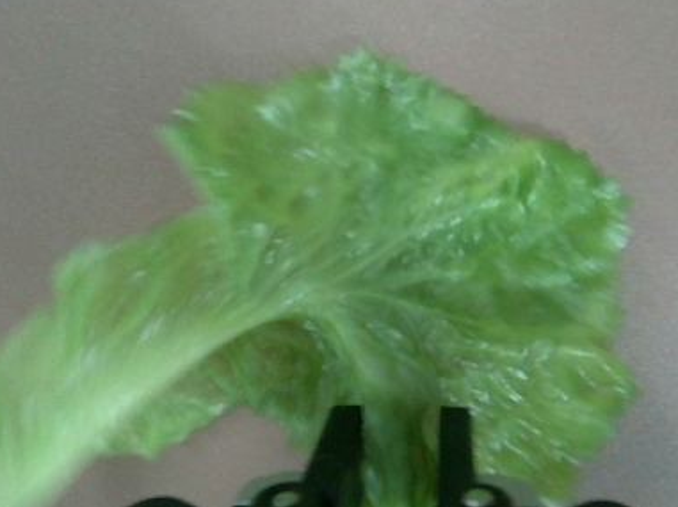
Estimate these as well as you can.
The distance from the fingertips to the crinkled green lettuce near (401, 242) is 5.6 centimeters.
